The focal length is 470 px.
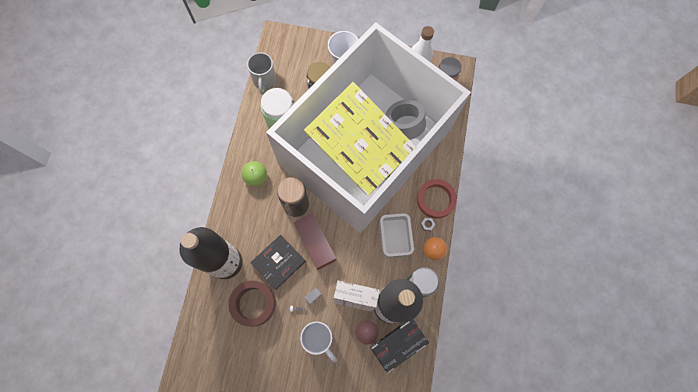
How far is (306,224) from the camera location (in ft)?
3.97

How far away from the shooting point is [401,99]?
4.463 ft

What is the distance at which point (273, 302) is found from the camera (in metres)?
1.15

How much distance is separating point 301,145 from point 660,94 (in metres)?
1.90

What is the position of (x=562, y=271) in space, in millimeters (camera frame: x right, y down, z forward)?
(910, 323, 1987)

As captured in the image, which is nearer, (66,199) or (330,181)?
(330,181)

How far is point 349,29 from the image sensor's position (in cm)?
230.4

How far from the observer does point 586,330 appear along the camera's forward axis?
6.302ft

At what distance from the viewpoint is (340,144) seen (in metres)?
1.07

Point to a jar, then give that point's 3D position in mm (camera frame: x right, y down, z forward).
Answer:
(293,197), at (-135, 3, 1132)

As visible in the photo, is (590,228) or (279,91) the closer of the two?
(279,91)

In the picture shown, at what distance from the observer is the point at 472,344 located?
1.90 meters

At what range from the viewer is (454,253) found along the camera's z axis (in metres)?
2.00

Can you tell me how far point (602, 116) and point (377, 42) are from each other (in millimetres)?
1482

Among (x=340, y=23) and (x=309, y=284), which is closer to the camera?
(x=309, y=284)

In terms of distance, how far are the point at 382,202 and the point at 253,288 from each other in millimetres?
398

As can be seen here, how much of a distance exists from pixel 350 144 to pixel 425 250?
13.67 inches

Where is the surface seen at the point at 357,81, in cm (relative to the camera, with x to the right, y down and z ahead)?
(2.6, -32.7, 133.1)

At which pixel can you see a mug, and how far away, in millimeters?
[317, 339], 1169 millimeters
